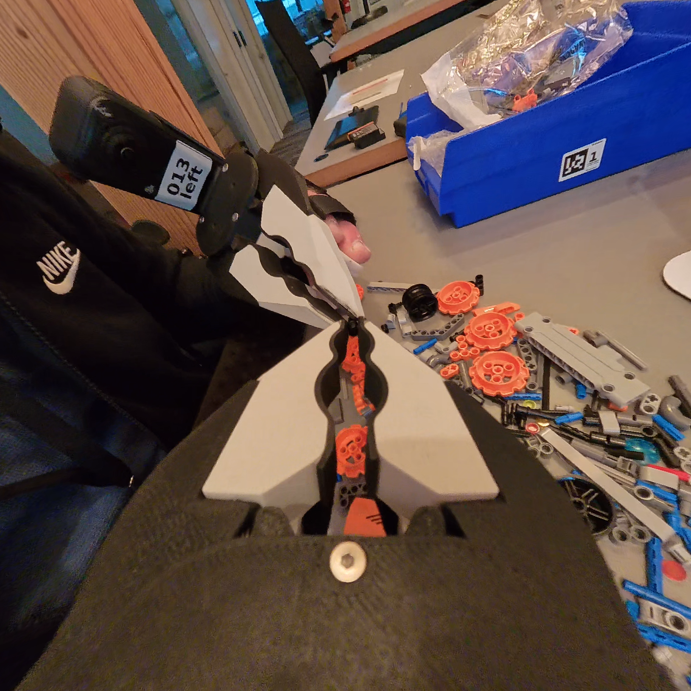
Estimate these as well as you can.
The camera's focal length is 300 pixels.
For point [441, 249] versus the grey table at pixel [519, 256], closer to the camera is the grey table at pixel [519, 256].
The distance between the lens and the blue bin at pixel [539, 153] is 316 millimetres.
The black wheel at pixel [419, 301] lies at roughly 290 millimetres from the camera.
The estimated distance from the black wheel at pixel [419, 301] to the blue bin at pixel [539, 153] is 205 millimetres.
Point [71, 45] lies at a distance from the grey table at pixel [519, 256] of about 628 millimetres.
